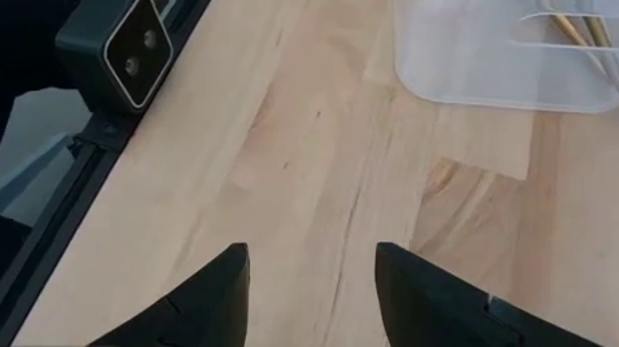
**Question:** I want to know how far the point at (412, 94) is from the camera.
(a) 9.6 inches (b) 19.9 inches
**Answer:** a

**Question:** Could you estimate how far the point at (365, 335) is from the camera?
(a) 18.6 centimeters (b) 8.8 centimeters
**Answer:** a

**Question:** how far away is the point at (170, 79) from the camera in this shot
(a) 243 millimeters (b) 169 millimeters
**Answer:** a

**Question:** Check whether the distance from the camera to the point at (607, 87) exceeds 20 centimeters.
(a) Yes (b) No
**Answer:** a

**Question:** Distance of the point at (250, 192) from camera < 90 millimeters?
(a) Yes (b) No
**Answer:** b

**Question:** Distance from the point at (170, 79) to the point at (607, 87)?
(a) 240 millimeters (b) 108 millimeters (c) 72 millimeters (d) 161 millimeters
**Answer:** a

